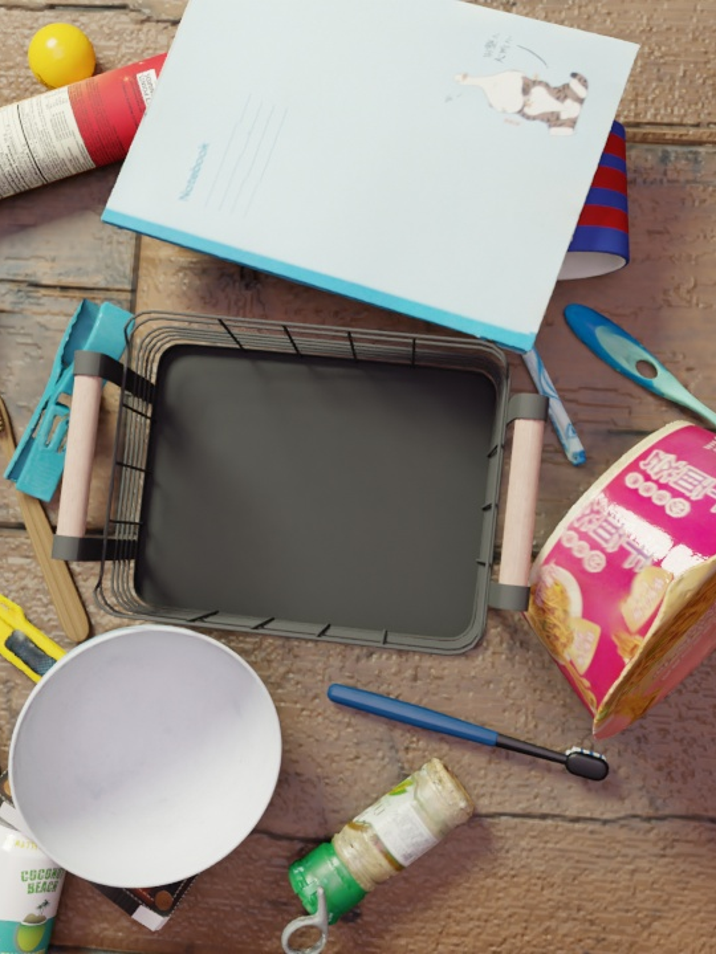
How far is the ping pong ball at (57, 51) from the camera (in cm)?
73.8
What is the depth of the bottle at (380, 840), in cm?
69.8
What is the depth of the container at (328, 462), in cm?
66.7
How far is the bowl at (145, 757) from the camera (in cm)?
67.6
